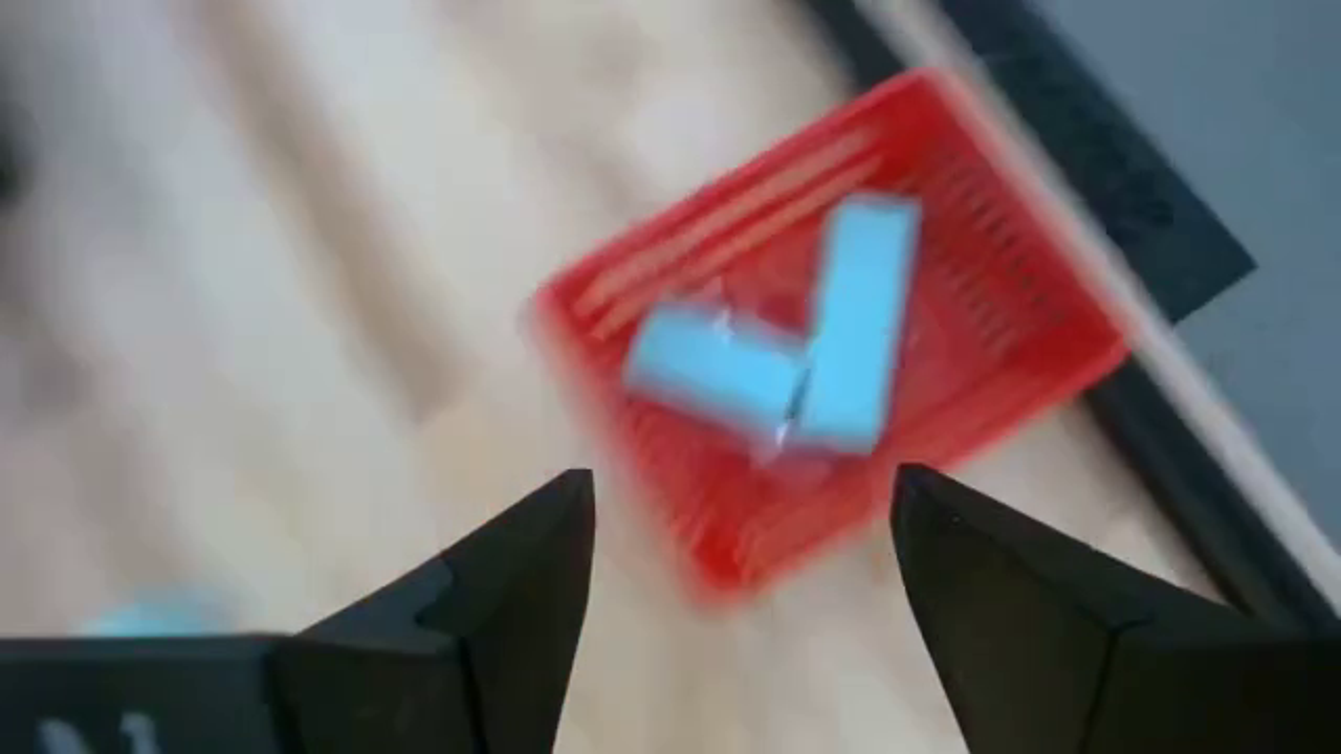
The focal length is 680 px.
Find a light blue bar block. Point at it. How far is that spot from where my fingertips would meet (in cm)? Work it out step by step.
Where the fingertips would meet: pixel (746, 499), depth ≈ 10.9 cm
Light blue bar block: pixel (872, 220), depth ≈ 24.4 cm
Ahead = object depth − fingertip depth = 24.4 − 10.9 = 13.5 cm
Right of the fingertips ≈ 5.9 cm
Down from the fingertips ≈ -7.7 cm
Total distance = √(ahead² + right² + down²) = √(13.5² + 5.9² + (-7.7)²) = 16.6 cm
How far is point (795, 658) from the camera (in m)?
0.245
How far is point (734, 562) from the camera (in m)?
0.201
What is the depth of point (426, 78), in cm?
28.4
